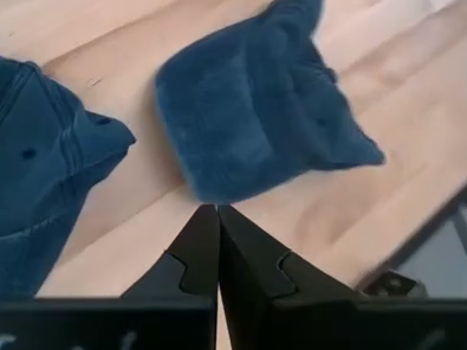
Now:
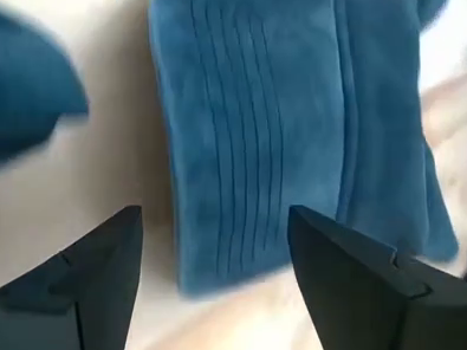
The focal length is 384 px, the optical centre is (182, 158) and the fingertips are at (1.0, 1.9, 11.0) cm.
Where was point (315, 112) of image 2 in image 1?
[236, 109]
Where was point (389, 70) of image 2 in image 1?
[269, 78]
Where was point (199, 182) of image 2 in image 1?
[184, 152]
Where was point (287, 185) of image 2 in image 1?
[230, 145]
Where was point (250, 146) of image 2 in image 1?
[202, 133]
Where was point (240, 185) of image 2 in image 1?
[203, 149]
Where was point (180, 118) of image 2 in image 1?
[171, 132]
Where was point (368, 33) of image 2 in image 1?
[258, 63]
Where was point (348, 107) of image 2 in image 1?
[254, 100]
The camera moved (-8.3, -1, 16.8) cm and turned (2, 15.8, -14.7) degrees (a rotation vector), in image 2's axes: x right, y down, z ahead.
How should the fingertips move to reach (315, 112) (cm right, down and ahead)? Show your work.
Same point in image 1: (236, 109)
Lens distortion: small
With the camera's turn undone = (236, 109) rotated by (-2, -15.8, 14.7) degrees = (140, 124)
Disparity in x = 140 - 315 = -175 px
Pixels from centre = 140 - 182 = -42 px
Depth = (focal length * move right - pixels from centre * move ahead) / disparity = (384 * (-8.3) - (-42) * 16.8) / (-175) = (-3187.2 - (-705.6)) / (-175) = -2481.6 / (-175) = 14.2 cm
Right of the camera = (x - centre x) * depth / focal length = (315 - 182) * 14.2 / 384 = 4.9 cm
Down from the camera = (y - centre y) * depth / focal length = (112 - 158) * 14.2 / 384 = -1.7 cm
Offset = (right, down, depth) - fingertips = (4.9, -1.7, 14.2) - (1.0, 1.9, 11.0) = (3.9, -3.6, 3.2) cm
Between the fingers? no
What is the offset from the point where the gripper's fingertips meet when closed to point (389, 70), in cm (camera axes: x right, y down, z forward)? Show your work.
Same point in image 1: (269, 78)
Lens distortion: small
With the camera's turn undone = (269, 78) rotated by (-2, -15.8, 14.7) degrees = (178, 104)
Disparity in x = 178 - 389 = -211 px
Pixels from centre = 178 - 182 = -4 px
Depth = (focal length * move right - pixels from centre * move ahead) / disparity = (384 * (-8.3) - (-4) * 16.8) / (-211) = (-3187.2 - (-67.2)) / (-211) = -3120 / (-211) = 14.8 cm
Right of the camera = (x - centre x) * depth / focal length = (389 - 182) * 14.8 / 384 = 8.0 cm
Down from the camera = (y - centre y) * depth / focal length = (70 - 158) * 14.8 / 384 = -3.4 cm
Offset = (right, down, depth) - fingertips = (8.0, -3.4, 14.8) - (1.0, 1.9, 11.0) = (7.0, -5.3, 3.8) cm
Between the fingers? no
